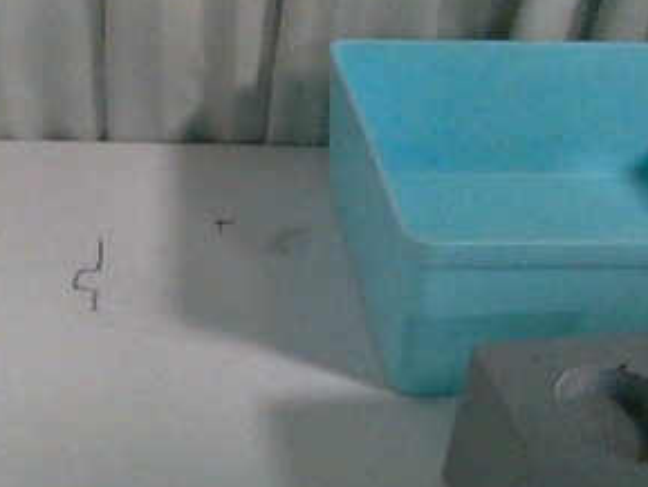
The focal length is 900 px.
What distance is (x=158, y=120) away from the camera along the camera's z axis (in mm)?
655

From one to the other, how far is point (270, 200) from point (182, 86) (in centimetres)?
10.8

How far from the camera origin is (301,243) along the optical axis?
0.58 metres

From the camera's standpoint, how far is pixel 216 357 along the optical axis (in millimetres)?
483

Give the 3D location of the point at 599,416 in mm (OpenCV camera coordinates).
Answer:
(107, 68, 379)

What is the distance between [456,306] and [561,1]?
0.30 m

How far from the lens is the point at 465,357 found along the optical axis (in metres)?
0.46

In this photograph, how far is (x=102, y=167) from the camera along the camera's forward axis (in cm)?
62.9

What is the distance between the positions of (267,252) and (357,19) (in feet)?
0.57

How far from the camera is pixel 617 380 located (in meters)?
0.39

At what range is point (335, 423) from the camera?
1.495ft

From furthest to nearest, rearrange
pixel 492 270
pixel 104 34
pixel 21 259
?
pixel 104 34
pixel 21 259
pixel 492 270

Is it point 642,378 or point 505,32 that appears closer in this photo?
point 642,378

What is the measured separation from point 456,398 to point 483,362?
10.2 cm

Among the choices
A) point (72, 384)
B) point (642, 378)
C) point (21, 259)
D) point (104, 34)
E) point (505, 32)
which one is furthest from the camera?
point (505, 32)

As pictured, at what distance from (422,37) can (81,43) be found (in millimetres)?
239

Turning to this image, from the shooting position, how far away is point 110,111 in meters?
0.65

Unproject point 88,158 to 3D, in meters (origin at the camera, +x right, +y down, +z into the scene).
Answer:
(-0.172, -0.062, 0.636)

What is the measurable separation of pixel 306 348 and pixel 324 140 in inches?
8.91

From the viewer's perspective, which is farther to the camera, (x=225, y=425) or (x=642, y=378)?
(x=225, y=425)

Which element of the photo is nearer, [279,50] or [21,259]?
[21,259]

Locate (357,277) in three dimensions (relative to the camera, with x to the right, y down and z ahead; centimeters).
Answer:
(1.8, 1.9, 53.6)

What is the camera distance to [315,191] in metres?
0.63
